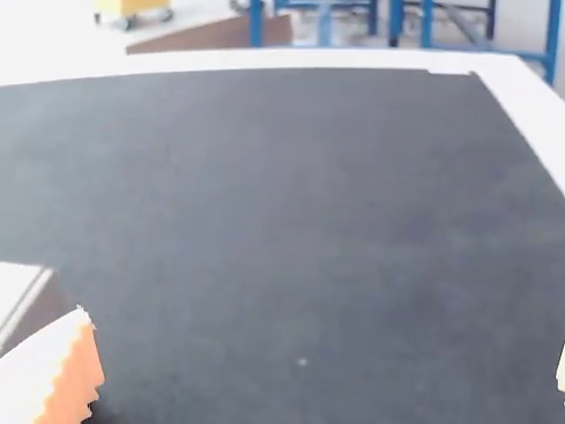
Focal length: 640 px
**Question:** Which one is less deep in the scene, the point at x=93, y=21 or the point at x=284, y=96?
**Answer:** the point at x=284, y=96

**Question:** Is the point at x=84, y=289 at less than 44 in from the camera? Write 1 for yes and 0 for no.
**Answer:** 1

**Question:** what is distance of the point at x=473, y=276 to the camera
Give it in inches.
**Answer:** 18.1 in

